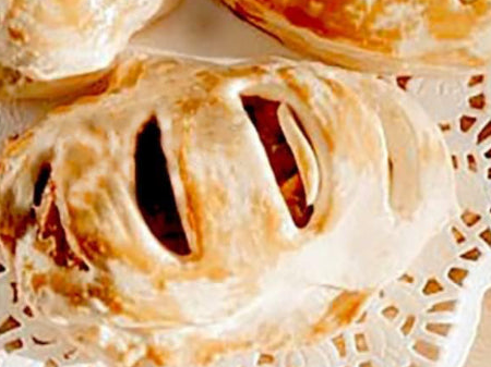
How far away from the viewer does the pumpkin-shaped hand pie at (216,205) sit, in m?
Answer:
0.633 metres
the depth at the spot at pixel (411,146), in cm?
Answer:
65.7 centimetres
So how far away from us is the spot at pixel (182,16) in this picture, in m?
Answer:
0.718 metres
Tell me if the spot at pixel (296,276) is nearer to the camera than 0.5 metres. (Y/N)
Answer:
N
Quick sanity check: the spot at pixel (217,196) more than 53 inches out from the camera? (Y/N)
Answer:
N
